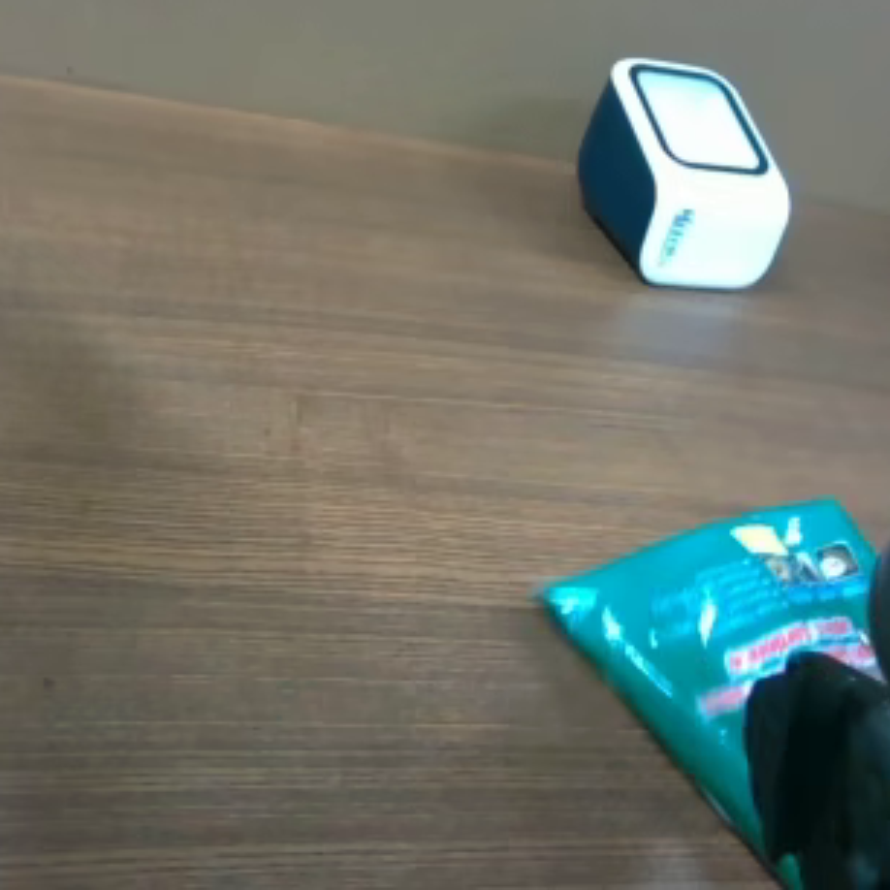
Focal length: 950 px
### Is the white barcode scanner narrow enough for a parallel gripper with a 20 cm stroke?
yes

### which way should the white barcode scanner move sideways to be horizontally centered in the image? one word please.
left

